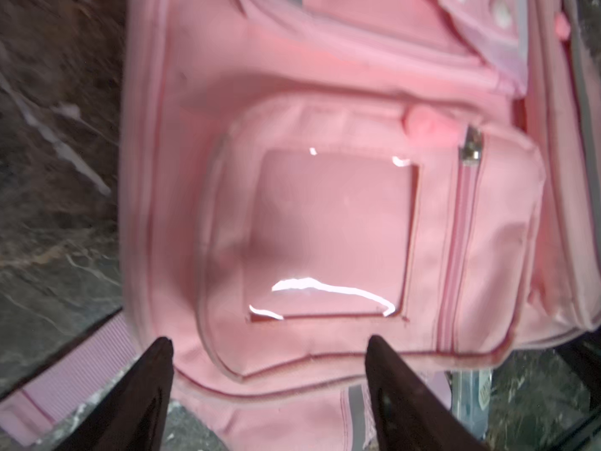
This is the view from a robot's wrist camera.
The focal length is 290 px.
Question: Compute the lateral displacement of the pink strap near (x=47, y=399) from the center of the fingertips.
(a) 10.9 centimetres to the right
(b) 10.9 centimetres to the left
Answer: b

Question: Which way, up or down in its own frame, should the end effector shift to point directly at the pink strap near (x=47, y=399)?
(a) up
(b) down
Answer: b

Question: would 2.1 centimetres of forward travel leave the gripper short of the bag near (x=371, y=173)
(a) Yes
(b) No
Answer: a

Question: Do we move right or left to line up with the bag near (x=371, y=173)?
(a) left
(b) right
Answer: b

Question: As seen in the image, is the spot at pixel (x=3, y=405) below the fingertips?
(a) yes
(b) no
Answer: a

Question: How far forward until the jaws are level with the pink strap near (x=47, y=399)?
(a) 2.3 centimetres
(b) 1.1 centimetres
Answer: a

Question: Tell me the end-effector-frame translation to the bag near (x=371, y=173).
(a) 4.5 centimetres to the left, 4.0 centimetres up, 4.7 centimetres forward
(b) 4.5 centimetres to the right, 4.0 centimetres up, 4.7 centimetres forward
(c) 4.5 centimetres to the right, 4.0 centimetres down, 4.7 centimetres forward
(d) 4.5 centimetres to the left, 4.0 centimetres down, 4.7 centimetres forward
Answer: b

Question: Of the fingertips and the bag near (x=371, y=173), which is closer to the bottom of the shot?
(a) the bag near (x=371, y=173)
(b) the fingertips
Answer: b

